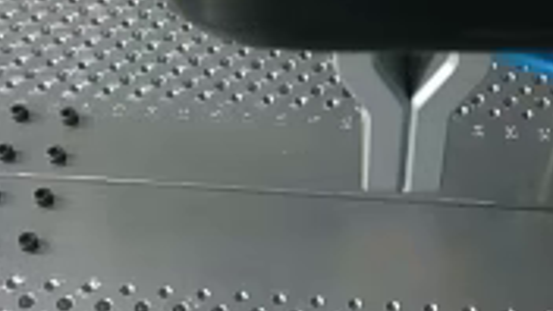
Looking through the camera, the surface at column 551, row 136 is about 57 centimetres away.
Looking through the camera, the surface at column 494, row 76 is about 60 centimetres away.
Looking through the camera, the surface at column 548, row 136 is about 57 centimetres away.
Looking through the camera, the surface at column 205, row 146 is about 57 centimetres away.
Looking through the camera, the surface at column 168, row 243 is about 53 centimetres away.
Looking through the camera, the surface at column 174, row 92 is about 60 centimetres away.
